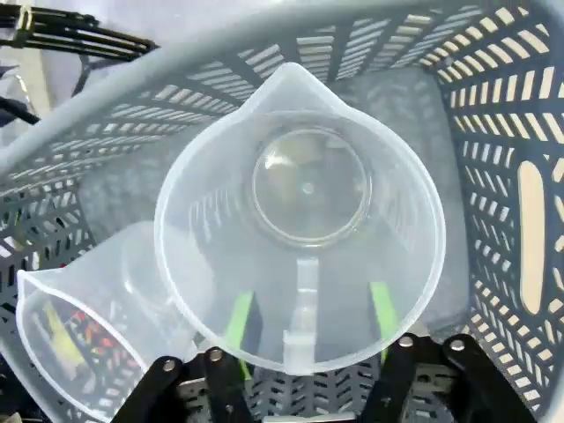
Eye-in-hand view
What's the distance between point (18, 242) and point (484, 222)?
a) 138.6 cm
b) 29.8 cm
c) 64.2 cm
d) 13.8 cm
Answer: b
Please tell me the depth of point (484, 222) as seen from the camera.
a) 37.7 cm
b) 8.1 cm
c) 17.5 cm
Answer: c
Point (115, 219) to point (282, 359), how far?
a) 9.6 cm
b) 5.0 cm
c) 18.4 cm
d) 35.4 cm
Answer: c
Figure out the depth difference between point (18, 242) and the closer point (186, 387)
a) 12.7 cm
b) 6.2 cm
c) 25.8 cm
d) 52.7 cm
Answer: b
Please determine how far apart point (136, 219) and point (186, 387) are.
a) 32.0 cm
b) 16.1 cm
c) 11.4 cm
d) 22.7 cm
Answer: b
